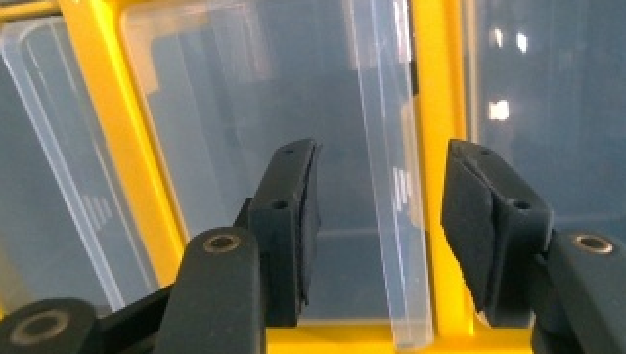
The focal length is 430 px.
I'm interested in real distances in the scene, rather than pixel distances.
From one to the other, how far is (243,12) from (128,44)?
3.6 cm

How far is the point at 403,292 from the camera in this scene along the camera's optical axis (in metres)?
0.133

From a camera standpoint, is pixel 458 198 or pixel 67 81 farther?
pixel 67 81

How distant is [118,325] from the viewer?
0.220 feet

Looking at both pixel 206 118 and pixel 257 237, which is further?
pixel 206 118

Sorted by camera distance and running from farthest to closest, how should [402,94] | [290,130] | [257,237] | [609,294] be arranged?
[290,130], [402,94], [257,237], [609,294]

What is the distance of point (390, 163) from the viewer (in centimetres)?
11.8

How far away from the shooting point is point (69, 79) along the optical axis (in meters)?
0.130

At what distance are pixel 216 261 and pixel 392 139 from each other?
64 millimetres

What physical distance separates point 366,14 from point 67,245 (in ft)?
0.452

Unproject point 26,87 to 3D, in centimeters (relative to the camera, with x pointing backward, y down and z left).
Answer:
(-12.8, -2.6, 8.2)

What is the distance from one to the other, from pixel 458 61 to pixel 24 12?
12.3 cm

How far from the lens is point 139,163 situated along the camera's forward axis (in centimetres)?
13.6

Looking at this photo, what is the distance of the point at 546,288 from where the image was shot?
0.068 meters

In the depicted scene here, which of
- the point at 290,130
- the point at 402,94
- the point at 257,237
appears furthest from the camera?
the point at 290,130

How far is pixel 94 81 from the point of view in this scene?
12.7 centimetres

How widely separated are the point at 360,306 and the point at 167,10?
0.375 feet

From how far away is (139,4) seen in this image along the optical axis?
0.124 metres

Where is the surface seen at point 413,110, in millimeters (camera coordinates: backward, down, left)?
(-111, -18, -27)

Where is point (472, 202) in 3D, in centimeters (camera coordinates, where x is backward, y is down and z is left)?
(-8.3, 0.5, -3.2)

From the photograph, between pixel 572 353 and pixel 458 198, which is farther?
pixel 458 198

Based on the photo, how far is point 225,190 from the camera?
143 mm

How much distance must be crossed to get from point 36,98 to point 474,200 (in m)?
0.125
